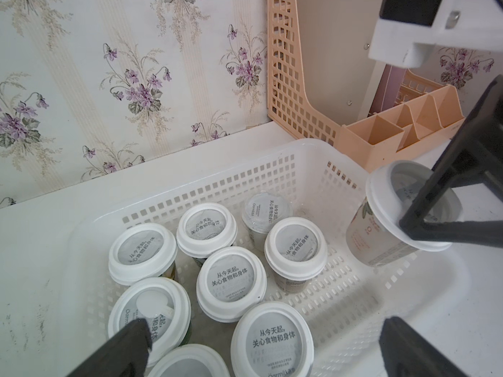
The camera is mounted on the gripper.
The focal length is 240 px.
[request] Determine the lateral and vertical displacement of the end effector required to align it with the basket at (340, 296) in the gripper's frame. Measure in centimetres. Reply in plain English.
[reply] To line the gripper up with the basket at (340, 296) in its own frame, it should move 9.5 centimetres right and 16.8 centimetres down.
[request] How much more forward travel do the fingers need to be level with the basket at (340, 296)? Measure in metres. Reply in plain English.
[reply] The approach depth from the fingertips to the basket at (340, 296) is about 0.162 metres.
